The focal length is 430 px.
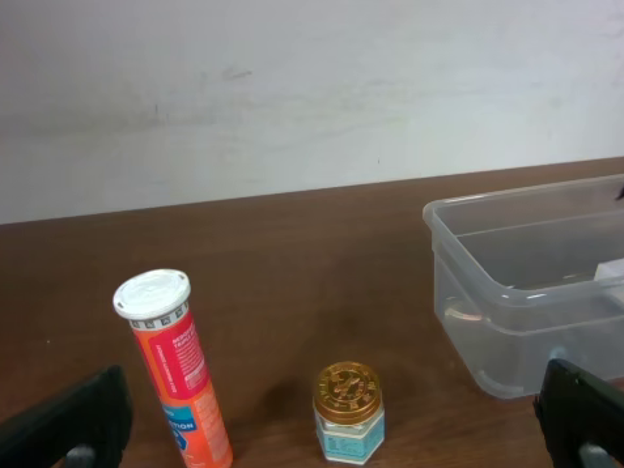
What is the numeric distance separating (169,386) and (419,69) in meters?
0.504

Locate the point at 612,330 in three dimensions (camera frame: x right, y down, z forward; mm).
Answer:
(197, 63, 264)

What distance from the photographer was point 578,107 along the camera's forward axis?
601 mm

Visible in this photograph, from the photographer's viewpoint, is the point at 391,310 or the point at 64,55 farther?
the point at 64,55

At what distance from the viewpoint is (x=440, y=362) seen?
31.9cm

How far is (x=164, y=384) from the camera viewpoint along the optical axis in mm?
217

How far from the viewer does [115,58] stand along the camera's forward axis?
0.533 m

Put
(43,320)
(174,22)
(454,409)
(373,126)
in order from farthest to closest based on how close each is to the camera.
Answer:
(373,126) > (174,22) > (43,320) > (454,409)

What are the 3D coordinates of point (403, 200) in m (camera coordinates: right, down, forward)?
(0.125, -0.045, 0.573)

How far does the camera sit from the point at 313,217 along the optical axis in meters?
0.554

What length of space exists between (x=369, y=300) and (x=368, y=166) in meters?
0.280

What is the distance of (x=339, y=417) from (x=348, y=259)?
24.0 cm

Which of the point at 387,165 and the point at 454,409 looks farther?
the point at 387,165

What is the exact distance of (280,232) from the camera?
52.9 cm

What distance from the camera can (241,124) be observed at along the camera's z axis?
0.581 metres

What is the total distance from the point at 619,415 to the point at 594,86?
2.230ft

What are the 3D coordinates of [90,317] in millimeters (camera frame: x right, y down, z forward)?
(-208, 79, 413)

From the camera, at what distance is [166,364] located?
0.686ft

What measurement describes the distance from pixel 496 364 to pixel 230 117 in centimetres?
44.9

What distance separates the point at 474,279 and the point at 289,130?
0.397 meters

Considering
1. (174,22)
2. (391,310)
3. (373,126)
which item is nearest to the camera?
(391,310)

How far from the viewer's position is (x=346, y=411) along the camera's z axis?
9.18 inches

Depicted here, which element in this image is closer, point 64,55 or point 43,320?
point 43,320
